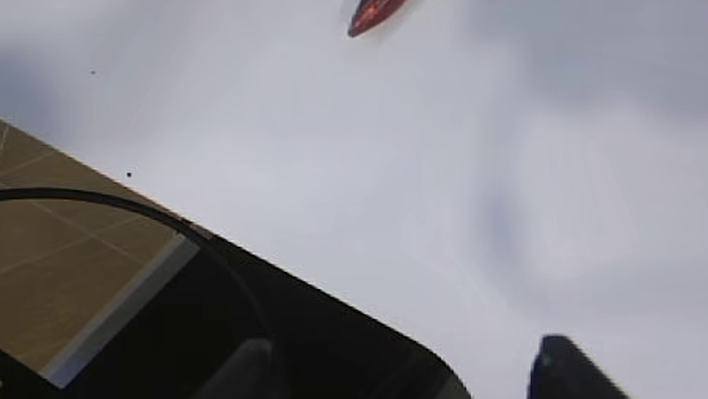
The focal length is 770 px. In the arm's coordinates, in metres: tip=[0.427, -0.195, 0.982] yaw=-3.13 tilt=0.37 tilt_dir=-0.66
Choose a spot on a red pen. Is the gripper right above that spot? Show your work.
Red pen: at (377, 3)
Spot straight below the gripper: (531, 170)
Error right in the picture ≈ -0.059 m
Error up in the picture ≈ 0.064 m
Picture right, in the arm's axes = (cos(yaw), sin(yaw)) = (cos(-3.13), sin(-3.13)) = (-1.000, -0.012)
Picture up, in the arm's axes = (-sin(yaw), cos(yaw)) = (0.012, -1.000)
Move = error right × picture right + error up × picture up = -0.059 × (-1.000, -0.012) + 0.064 × (0.012, -1.000) = (0.060, -0.063) m
Target = tip + move = (0.427, -0.195) + (0.060, -0.063) = (0.487, -0.258) m
Length of the move = √(0.060² + (-0.063)²) = 0.087 m
Lined up (within 0.02 m)? 0.087 ≥ 0.02, so no
